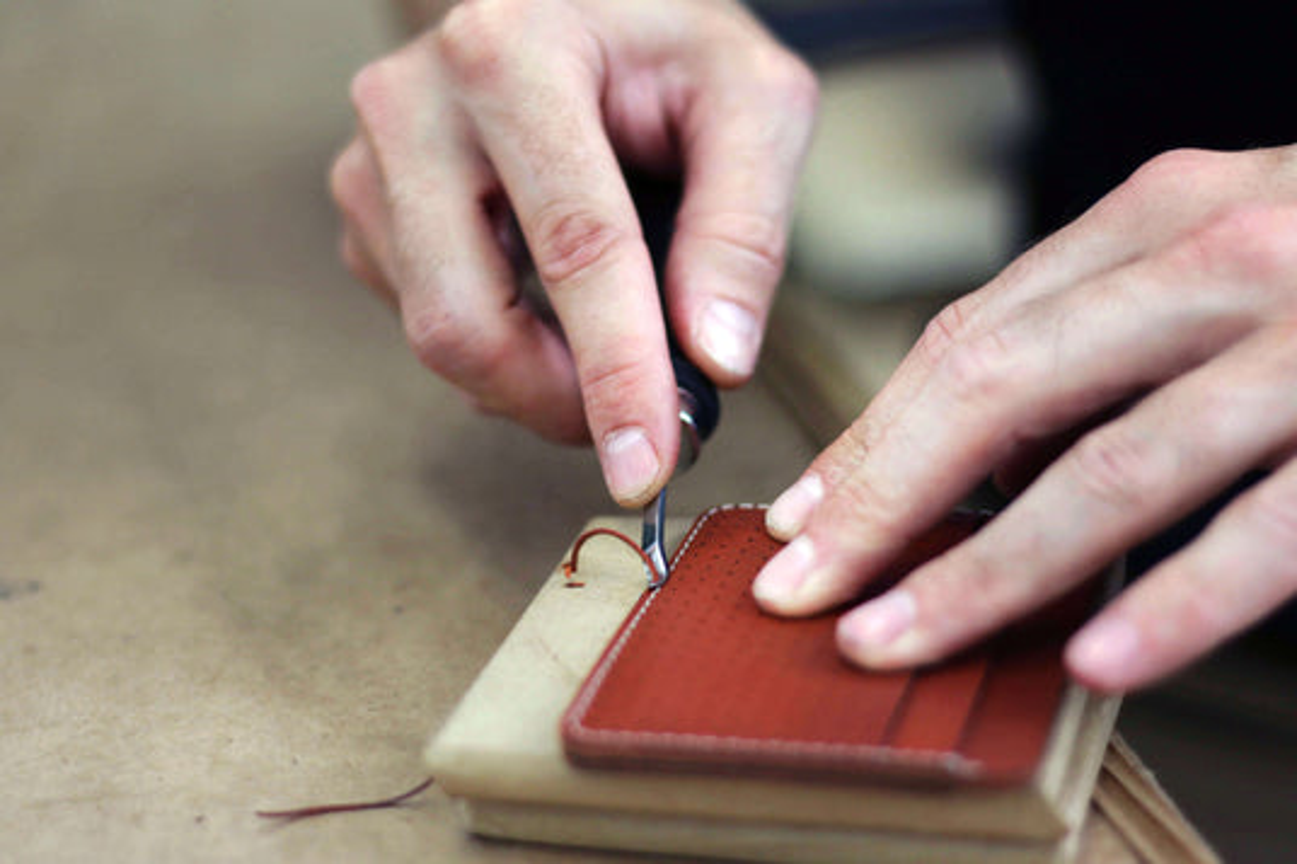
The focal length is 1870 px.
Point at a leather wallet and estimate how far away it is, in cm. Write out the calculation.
Location: (804, 681)
Endpoints: (596, 666), (1061, 700)
Apparent size = √((1061 − 596)² + (700 − 666)²) = 466 px
True size ≈ 7.4 cm
Depth = focal length × true size / apparent size = 1870 × 7.4 / 466 = 29.7 cm
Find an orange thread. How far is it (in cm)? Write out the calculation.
Location: (344, 807)
Endpoints: (257, 814), (434, 780)
Apparent size = √((434 − 257)² + (814 − 780)²) = 180 px
True size ≈ 3.1 cm
Depth = focal length × true size / apparent size = 1870 × 3.1 / 180 = 32.2 cm
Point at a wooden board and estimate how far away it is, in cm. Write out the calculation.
Location: (719, 809)
Endpoints: (453, 717), (1078, 828)
Apparent size = √((1078 − 453)² + (828 − 717)²) = 635 px
True size ≈ 10.3 cm
Depth = focal length × true size / apparent size = 1870 × 10.3 / 635 = 30.3 cm
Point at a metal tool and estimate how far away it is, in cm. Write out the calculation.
Location: (686, 371)
Endpoints: (656, 177), (661, 584)
Apparent size = √((661 − 656)² + (584 − 177)²) = 407 px
True size ≈ 8.5 cm
Depth = focal length × true size / apparent size = 1870 × 8.5 / 407 = 39.1 cm
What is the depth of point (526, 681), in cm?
32.0
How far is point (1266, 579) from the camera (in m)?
0.302
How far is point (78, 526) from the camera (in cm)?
43.3
